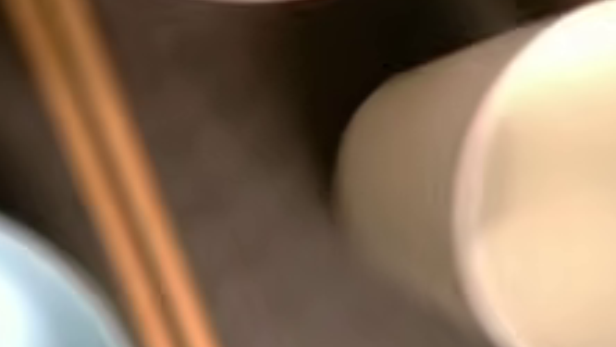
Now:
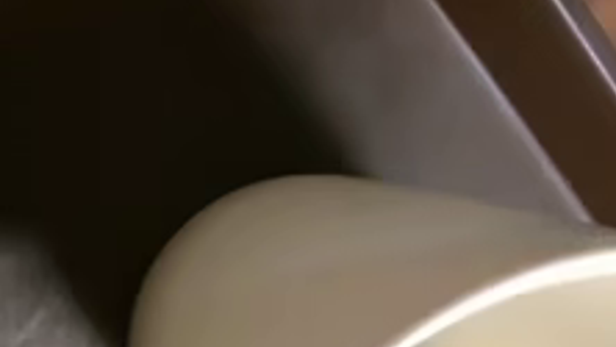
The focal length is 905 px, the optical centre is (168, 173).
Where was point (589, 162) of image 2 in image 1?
out of view
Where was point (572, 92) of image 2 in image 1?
out of view
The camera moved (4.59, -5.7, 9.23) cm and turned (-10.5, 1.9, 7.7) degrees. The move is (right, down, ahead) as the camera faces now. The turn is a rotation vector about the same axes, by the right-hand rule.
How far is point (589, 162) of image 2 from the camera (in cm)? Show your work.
Same point in image 1: out of view, so can't triangulate
Depth ~ 16.7 cm
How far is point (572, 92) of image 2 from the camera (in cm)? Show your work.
Same point in image 1: out of view, so can't triangulate
Depth ~ 16.1 cm
